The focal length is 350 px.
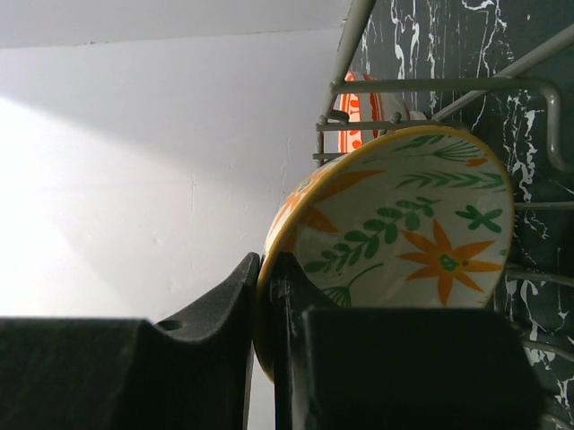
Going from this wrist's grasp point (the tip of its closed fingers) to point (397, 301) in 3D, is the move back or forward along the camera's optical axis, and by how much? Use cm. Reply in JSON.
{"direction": "forward", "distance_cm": 3.4}

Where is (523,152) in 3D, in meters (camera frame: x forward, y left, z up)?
(0.161, -0.109, 0.030)

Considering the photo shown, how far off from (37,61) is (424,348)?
0.951 meters

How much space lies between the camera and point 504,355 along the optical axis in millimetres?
32

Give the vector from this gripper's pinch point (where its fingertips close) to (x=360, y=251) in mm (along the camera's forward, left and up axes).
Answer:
(31, -46, 0)

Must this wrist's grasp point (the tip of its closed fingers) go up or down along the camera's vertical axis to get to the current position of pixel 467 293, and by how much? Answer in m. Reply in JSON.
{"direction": "down", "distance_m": 0.021}

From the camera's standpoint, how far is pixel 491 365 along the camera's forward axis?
0.031 m

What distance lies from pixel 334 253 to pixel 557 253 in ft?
0.307

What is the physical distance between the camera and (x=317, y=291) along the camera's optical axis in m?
0.097

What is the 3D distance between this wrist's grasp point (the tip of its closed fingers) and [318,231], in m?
0.034

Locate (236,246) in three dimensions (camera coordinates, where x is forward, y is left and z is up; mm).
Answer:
(785, 114, -63)

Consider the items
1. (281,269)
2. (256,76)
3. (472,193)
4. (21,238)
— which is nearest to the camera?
(281,269)

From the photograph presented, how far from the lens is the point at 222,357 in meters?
0.066

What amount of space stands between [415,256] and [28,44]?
0.905 meters

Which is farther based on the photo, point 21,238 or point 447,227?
point 21,238

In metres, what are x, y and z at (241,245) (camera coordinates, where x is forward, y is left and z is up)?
(0.785, 0.102, -0.061)

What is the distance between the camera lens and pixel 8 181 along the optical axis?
0.773 meters

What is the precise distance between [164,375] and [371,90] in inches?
4.05

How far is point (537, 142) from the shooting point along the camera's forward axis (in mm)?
151

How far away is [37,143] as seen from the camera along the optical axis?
0.760 metres

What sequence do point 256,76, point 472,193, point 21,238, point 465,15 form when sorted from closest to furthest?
1. point 472,193
2. point 465,15
3. point 256,76
4. point 21,238

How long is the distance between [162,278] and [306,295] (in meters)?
0.771

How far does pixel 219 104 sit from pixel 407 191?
0.651m

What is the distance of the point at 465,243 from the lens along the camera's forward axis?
0.572 ft

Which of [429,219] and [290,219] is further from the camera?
[429,219]

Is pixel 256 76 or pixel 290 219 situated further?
pixel 256 76

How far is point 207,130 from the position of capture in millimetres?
752
